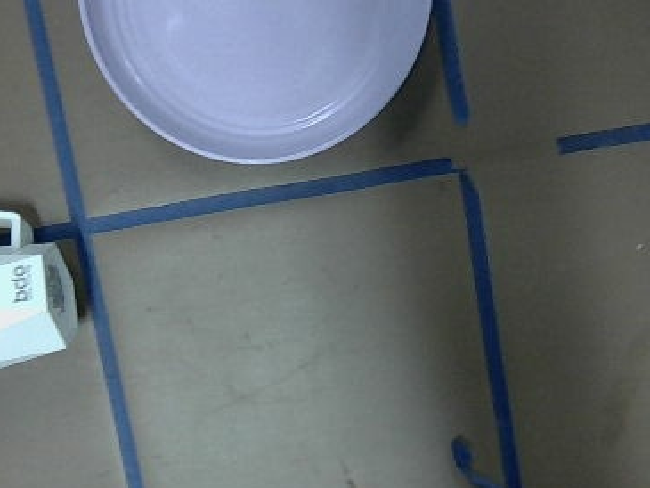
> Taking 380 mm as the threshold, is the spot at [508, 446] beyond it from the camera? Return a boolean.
True
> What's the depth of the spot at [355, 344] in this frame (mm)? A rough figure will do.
514 mm
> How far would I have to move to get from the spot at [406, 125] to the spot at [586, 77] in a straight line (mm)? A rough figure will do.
109 mm
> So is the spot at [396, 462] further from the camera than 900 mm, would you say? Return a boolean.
False
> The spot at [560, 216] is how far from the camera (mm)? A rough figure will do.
502 mm
